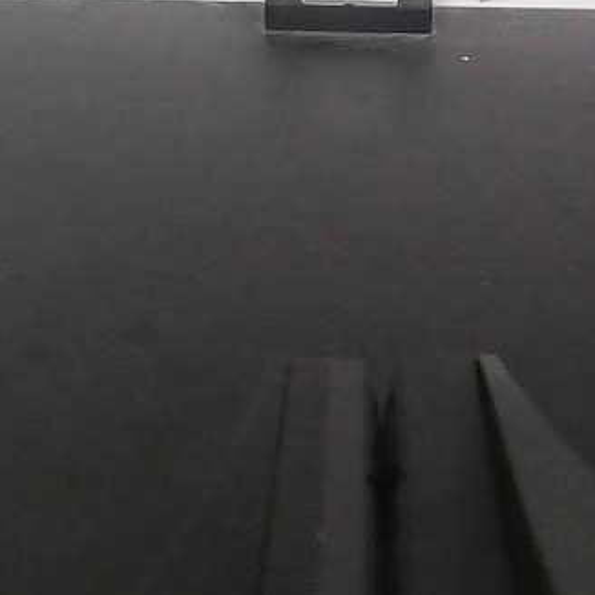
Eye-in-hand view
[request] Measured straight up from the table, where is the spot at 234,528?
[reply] It's 18.2 cm up.
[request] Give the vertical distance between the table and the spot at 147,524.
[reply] Its height is 0.0 cm.
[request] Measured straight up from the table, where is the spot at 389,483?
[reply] It's 17.9 cm up.
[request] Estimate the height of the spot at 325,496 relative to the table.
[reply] It's 18.1 cm up.
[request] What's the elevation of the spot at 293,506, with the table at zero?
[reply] Its height is 18.2 cm.
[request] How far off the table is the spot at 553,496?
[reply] It's 18.4 cm up.
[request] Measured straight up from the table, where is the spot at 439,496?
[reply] Its height is 18.0 cm.
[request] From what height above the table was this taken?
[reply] The camera is at 24.9 cm.
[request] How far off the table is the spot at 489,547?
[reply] Its height is 18.0 cm.
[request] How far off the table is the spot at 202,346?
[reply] Its height is 0.0 cm.
